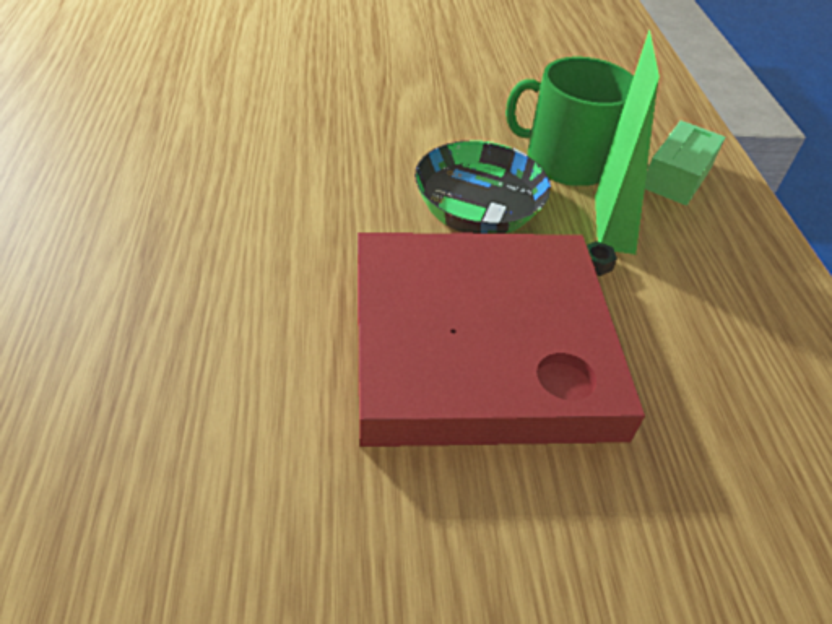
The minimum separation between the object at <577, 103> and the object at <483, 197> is 16 mm.
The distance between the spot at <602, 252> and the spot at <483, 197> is 117 mm.
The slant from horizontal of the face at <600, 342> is 0 deg.
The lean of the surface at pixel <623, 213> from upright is 0 deg.
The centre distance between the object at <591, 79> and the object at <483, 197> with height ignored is 120 mm.
